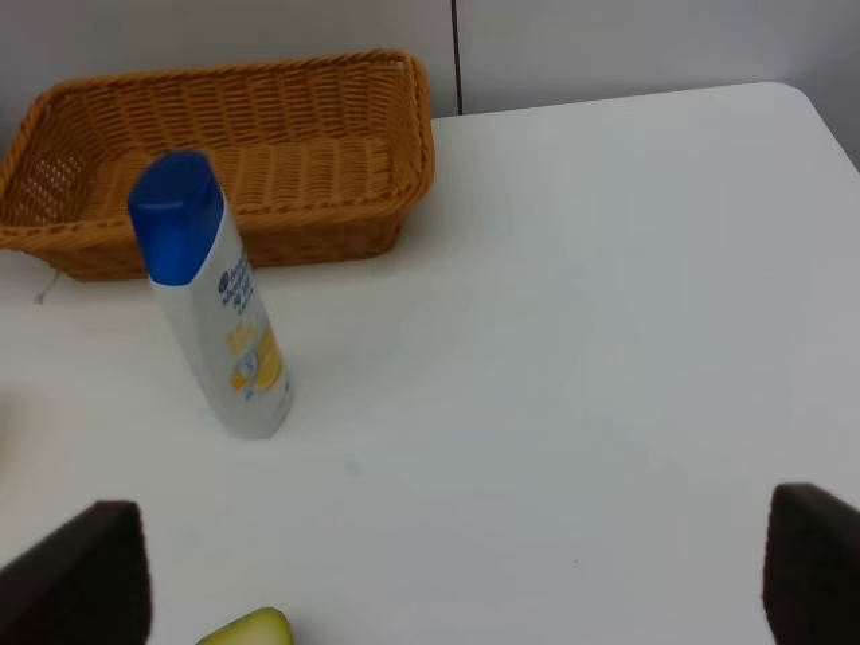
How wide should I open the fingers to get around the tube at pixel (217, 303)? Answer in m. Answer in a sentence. A gripper closing on the tube at pixel (217, 303) needs an opening of about 0.046 metres.
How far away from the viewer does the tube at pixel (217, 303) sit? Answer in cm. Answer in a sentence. The range from the camera to the tube at pixel (217, 303) is 39.1 centimetres.
